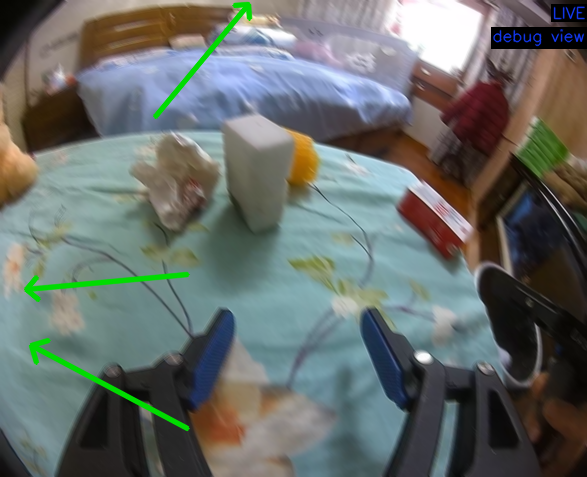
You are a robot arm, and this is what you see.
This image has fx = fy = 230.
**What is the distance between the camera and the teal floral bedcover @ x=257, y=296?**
About 14.5cm

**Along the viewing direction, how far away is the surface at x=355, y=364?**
About 12.5cm

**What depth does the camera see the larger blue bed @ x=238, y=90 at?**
About 39.0cm

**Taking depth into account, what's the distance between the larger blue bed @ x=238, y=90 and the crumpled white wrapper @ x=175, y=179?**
About 34.8cm

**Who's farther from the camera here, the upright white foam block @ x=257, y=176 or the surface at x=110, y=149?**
The surface at x=110, y=149

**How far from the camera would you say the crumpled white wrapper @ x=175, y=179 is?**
About 15.6cm

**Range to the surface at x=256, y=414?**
About 9.6cm

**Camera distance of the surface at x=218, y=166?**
About 18.0cm

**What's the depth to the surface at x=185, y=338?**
About 11.6cm

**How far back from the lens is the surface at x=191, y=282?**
About 14.2cm

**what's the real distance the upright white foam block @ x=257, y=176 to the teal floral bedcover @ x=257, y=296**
About 7.5cm

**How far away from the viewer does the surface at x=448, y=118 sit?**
About 139.9cm

